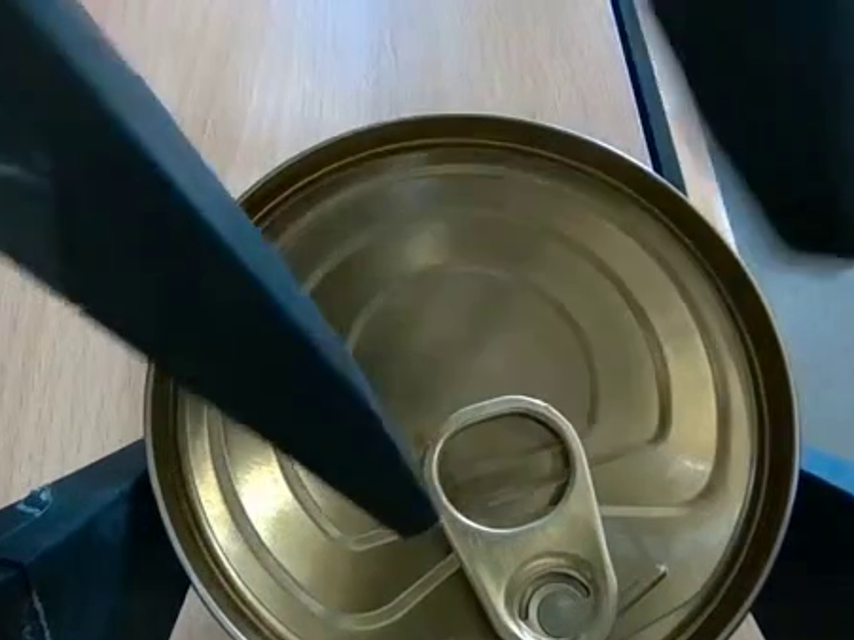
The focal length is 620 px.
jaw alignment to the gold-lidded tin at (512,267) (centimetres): right 0.3, up 3.6
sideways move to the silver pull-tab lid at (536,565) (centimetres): right 0.5
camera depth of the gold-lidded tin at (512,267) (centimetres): 8.4
